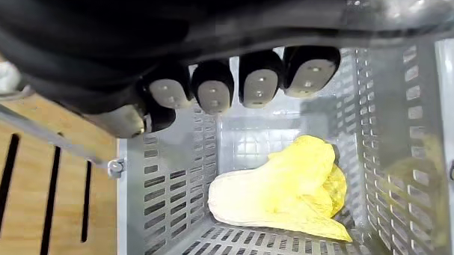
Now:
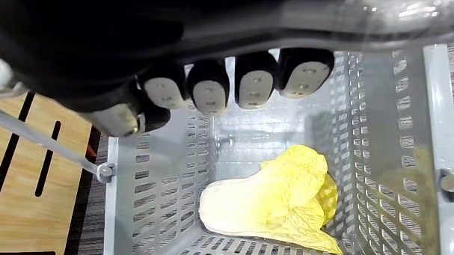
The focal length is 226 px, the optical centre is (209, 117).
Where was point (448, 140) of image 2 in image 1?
out of view
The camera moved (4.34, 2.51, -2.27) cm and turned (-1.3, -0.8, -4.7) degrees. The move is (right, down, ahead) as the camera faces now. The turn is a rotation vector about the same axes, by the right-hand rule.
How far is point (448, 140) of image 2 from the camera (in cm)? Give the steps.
Match in image 1: out of view, so can't triangulate
Estimated depth ~ 11.3 cm
